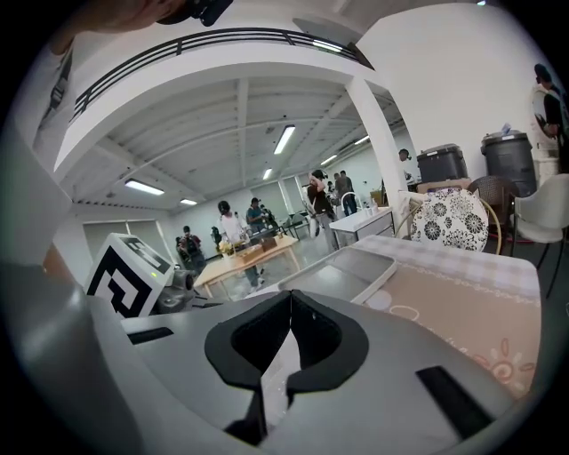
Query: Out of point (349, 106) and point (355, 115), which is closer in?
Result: point (349, 106)
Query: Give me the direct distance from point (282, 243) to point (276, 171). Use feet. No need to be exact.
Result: about 11 feet
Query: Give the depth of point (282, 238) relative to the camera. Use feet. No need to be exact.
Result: about 6 feet
